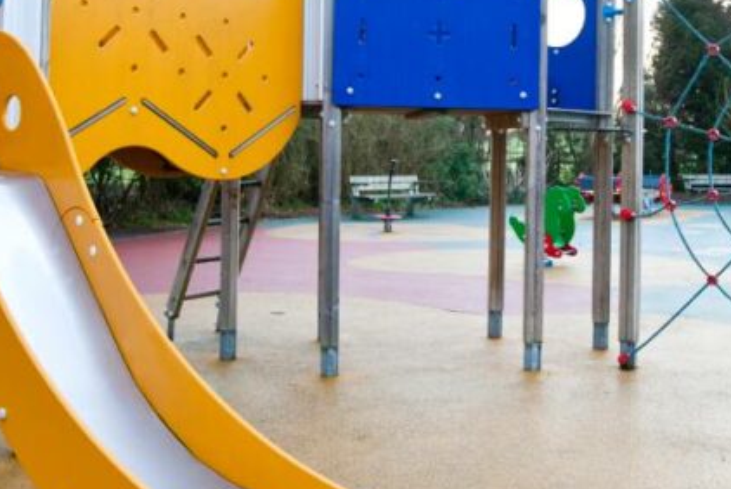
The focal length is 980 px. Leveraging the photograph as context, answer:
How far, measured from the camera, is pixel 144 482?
2.89 metres

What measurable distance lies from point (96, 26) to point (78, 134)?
539 millimetres

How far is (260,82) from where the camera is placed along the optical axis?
5.63 metres

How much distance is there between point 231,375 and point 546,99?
240 centimetres

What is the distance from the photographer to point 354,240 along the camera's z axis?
14.7m

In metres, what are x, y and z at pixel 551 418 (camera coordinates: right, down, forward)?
(0.87, 0.80, 4.63)

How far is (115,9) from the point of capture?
5.09m

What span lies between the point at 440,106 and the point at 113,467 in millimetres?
3518

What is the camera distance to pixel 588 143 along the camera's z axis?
2179cm

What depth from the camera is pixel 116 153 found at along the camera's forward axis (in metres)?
5.71

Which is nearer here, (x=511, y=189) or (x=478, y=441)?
(x=478, y=441)

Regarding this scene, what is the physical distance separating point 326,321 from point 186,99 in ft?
4.79

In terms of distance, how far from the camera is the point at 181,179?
17.7 meters

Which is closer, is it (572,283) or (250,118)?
(250,118)

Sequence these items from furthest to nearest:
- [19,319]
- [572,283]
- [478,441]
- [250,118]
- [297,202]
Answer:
[297,202] → [572,283] → [250,118] → [478,441] → [19,319]

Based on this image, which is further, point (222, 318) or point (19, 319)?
point (222, 318)

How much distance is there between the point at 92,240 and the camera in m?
3.34

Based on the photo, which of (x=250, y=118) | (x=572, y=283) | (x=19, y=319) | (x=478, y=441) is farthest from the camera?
(x=572, y=283)

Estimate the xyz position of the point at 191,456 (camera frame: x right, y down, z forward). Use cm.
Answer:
(-48, 59, 303)

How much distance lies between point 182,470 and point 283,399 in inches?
87.3

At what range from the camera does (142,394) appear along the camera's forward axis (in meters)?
3.15

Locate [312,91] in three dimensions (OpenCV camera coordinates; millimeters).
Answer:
(-295, -887, 5691)

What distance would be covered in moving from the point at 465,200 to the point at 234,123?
680 inches
